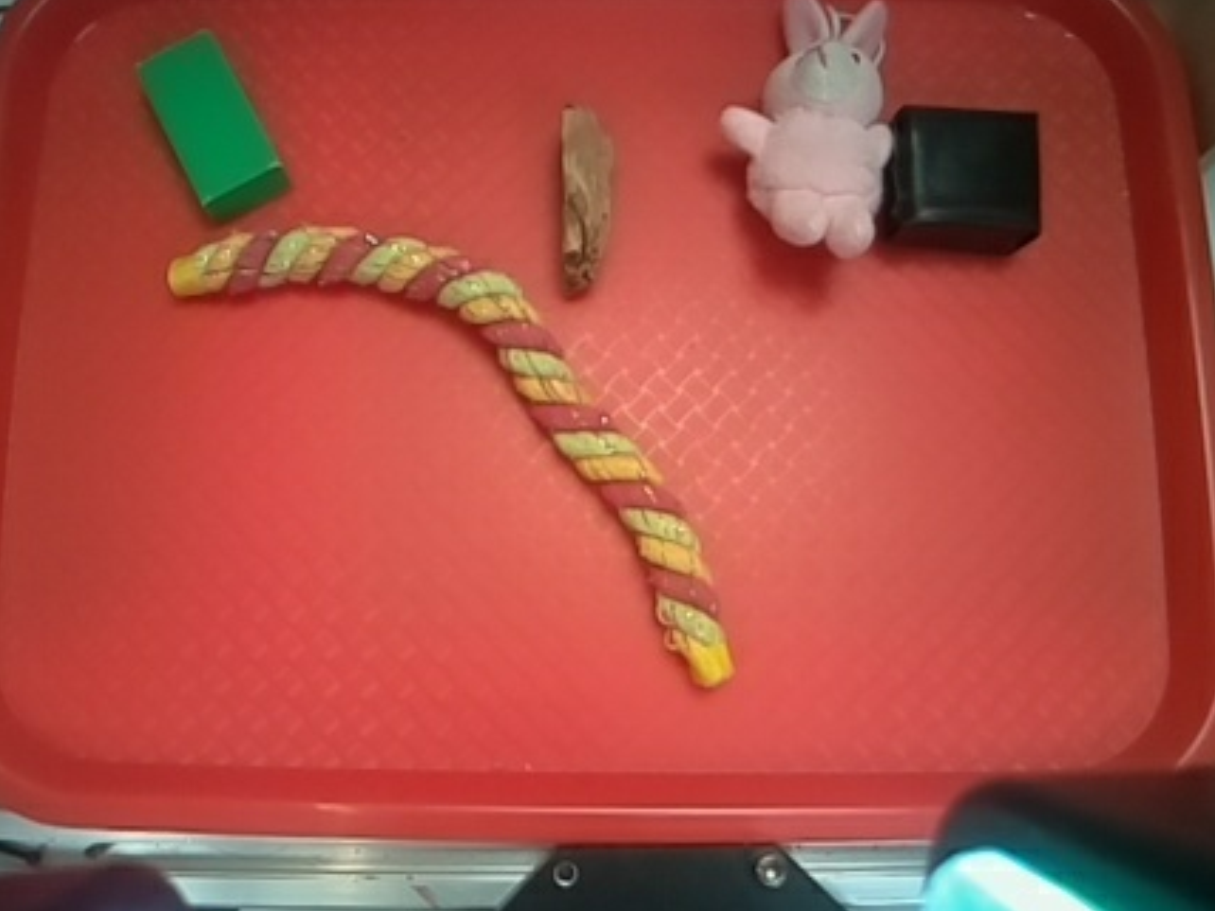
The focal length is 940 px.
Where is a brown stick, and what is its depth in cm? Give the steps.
Position in the image: (589, 194)
Edge pixels: (587, 109), (587, 293)
Size in the image = 293 − 109 = 184 px
Real size ≈ 5.9 cm
Depth = focal length × real size ÷ size in the image = 940 × 5.9 ÷ 184 = 30.1 cm
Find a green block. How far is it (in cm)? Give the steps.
Position in the image: (211, 123)
Edge pixels: (172, 147), (253, 106)
Size in the image = √((253 − 172)² + (147 − 106)²) = 91 px
Real size ≈ 2.9 cm
Depth = focal length × real size ÷ size in the image = 940 × 2.9 ÷ 91 = 30.0 cm
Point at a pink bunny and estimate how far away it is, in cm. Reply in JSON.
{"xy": [816, 129], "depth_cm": 28.1}
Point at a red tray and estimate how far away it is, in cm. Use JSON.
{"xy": [574, 727], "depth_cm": 28.6}
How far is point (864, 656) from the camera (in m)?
0.291
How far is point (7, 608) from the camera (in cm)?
29.0
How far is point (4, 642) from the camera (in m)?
0.288
